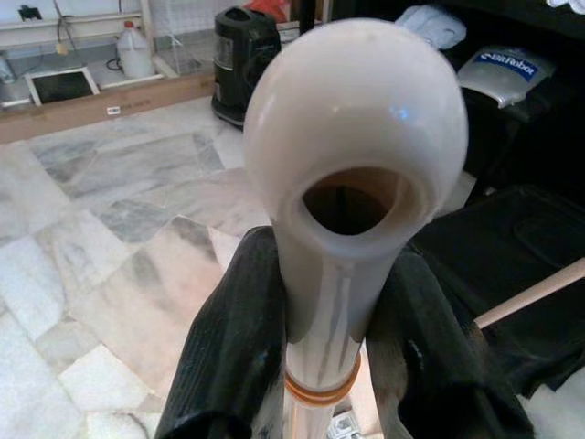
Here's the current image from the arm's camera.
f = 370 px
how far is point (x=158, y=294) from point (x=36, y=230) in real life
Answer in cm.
45.9 cm

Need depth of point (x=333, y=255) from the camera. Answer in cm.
6.2 cm

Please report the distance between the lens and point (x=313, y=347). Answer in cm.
8.6 cm

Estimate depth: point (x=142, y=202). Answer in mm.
1208 mm

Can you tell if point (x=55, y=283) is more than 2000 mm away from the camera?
nope

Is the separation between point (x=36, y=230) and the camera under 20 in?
nope

